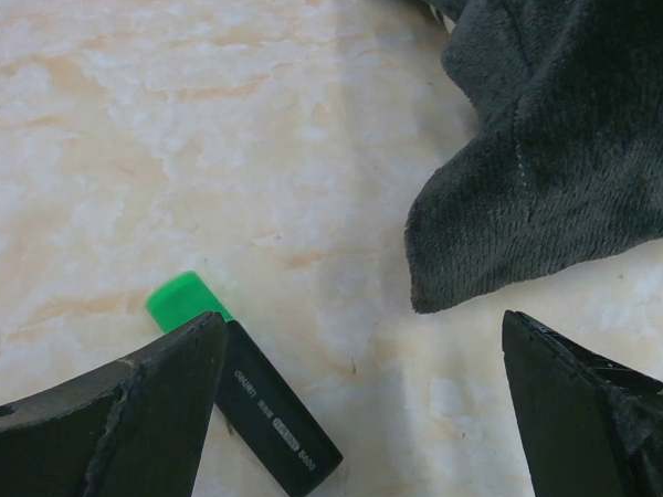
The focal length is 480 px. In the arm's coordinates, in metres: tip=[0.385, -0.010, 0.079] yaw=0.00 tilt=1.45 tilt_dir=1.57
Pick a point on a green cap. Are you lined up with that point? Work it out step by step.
Green cap: at (183, 298)
Where the gripper would land if it went straight down: (366, 390)
Gap right in the image ≈ -0.077 m
Gap up in the image ≈ 0.034 m
Image right, in the arm's axes = (cos(yaw), sin(yaw)) = (cos(0.00), sin(0.00)) = (1.000, 0.000)
Image up, in the arm's axes = (-sin(yaw), cos(yaw)) = (0.000, 1.000)
Move = gap right · image right + gap up · image up = -0.077 · (1.000, 0.000) + 0.034 · (0.000, 1.000) = (-0.077, 0.034) m
New position = tip + move = (0.385, -0.010) + (-0.077, 0.034) = (0.308, 0.024) m
Distance to move = √((-0.077)² + 0.034²) = 0.084 m
Lined up (within 0.02 m)? 0.084 ≥ 0.02, so no
